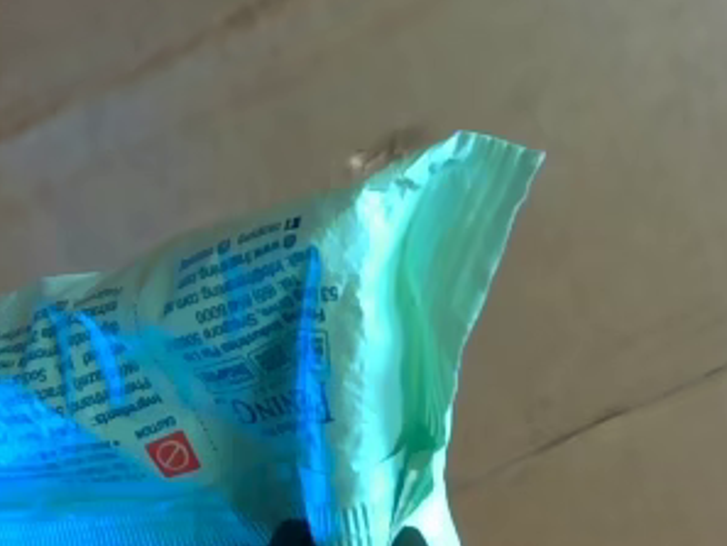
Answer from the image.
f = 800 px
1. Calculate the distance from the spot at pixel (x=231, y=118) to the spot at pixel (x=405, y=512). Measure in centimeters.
13.7 cm
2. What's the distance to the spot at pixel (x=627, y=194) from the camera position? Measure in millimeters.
213 mm
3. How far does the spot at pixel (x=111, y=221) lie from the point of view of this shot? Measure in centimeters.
20.5 cm
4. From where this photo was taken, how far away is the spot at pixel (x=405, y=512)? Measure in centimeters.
8.7 cm
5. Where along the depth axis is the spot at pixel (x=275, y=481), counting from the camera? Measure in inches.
3.9 in
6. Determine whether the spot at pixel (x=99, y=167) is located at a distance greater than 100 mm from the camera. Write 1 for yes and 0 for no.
1
